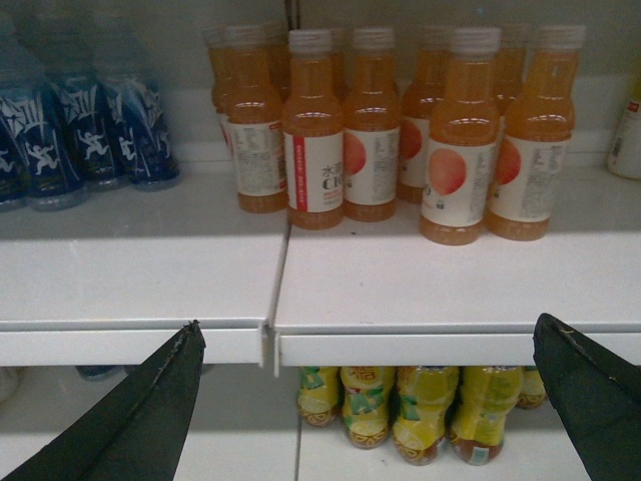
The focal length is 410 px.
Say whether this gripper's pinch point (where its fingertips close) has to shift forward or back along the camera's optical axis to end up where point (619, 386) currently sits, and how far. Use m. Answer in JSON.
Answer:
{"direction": "back", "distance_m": 0.026}

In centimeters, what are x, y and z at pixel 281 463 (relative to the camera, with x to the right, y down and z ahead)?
(-6.1, 27.4, 51.6)

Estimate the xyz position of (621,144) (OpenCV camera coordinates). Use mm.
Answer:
(393, -144, 538)

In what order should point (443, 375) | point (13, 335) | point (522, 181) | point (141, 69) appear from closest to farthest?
point (13, 335) → point (522, 181) → point (443, 375) → point (141, 69)

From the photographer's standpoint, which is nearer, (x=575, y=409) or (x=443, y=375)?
(x=575, y=409)

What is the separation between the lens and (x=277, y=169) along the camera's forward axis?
1.486 ft

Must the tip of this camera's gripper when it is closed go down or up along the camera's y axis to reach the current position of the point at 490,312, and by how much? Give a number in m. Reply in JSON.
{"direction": "down", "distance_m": 0.027}

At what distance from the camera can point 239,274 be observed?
369 mm

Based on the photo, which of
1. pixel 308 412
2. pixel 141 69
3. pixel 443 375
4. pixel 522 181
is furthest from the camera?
pixel 308 412

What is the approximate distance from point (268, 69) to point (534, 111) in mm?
263

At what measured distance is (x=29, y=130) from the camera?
1.471 ft

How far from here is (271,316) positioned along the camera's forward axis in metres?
0.320

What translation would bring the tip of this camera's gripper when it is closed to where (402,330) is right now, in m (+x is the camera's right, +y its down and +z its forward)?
(0.048, 0.040, 0.217)

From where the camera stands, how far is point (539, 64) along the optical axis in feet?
1.154

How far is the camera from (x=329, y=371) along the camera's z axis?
0.501m

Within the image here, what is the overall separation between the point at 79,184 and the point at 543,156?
1.743 feet

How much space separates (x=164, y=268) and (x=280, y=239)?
11.6 centimetres

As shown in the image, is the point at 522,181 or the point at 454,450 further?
the point at 454,450

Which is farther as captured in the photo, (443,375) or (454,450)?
(454,450)

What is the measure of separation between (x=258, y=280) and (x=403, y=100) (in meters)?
0.259

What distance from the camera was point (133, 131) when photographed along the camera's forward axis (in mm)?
498

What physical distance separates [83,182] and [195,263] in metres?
0.249

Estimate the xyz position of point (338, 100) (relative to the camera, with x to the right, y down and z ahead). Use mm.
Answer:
(8, -152, 406)

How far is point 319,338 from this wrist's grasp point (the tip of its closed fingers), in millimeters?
220

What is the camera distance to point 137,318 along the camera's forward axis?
1.038 feet

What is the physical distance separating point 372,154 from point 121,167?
349 mm

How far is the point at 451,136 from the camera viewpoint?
1.178 ft
